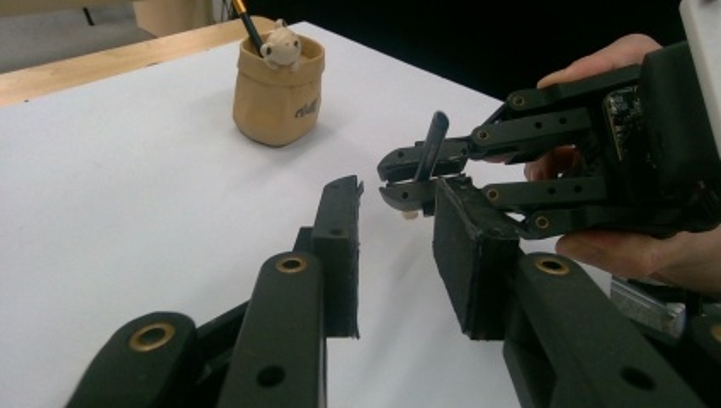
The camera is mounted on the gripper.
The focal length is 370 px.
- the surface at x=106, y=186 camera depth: 27 centimeters
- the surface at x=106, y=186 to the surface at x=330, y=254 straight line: 27 centimeters
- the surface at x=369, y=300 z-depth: 24 centimeters
